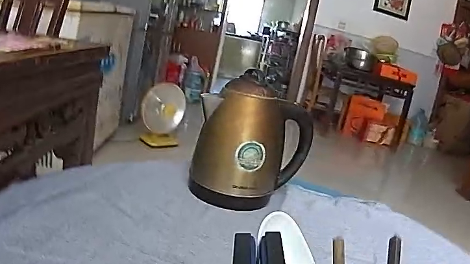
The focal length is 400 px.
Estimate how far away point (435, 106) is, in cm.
489.6
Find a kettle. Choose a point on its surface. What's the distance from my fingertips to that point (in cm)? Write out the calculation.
Where the fingertips would meet: at (248, 245), depth ~ 13.1 cm
Kettle: at (237, 156), depth ~ 66.8 cm
Ahead = object depth - fingertip depth = 66.8 - 13.1 = 53.7 cm
Right of the fingertips ~ -1.9 cm
Down from the fingertips ~ -0.9 cm
Distance = sqrt(ahead**2 + right**2 + down**2) = sqrt(53.7**2 + (-1.9)**2 + (-0.9)**2) = 53.7 cm
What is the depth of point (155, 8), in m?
3.060
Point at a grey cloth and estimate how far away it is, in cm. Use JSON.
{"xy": [93, 256], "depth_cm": 46.4}
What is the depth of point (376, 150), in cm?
399.8
